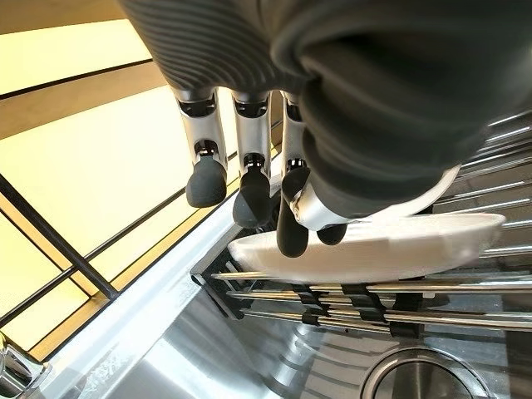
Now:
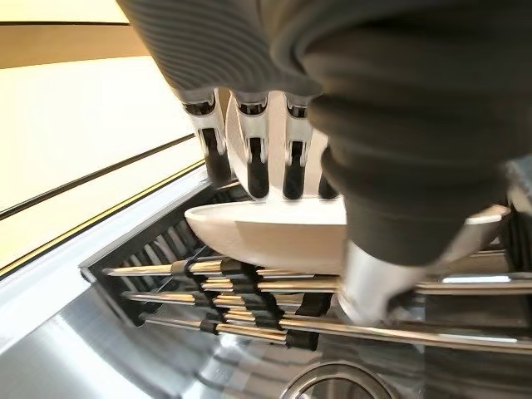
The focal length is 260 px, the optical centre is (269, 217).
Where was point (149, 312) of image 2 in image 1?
[246, 307]
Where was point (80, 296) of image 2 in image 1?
[195, 296]
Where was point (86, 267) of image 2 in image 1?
[198, 273]
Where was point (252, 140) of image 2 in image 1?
moved
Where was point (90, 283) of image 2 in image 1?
[201, 286]
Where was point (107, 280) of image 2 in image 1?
[214, 283]
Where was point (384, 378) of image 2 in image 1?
[463, 362]
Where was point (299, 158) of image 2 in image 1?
moved
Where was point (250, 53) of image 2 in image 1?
on the gripper
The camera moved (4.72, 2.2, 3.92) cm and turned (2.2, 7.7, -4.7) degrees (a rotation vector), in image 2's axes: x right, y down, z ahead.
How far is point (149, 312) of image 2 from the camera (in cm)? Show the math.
In image 1: (246, 307)
Lens distortion: small
Without the rotation = (246, 307) rotated by (-2.2, -7.7, 4.7) degrees = (201, 317)
Parallax in x = 201 - 149 = 52 px
Pixels from centre = 201 - 269 = -68 px
Depth = (focal length · move right - pixels from centre · move ahead) / parallax = (260 · 4.72 - (-68) · 3.92) / 52 = (1227.2 - (-266.56)) / 52 = 1493.76 / 52 = 28.7 cm
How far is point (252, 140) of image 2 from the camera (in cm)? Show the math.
In image 1: it moved, so can't triangulate
Estimated depth ≈ 15.1 cm
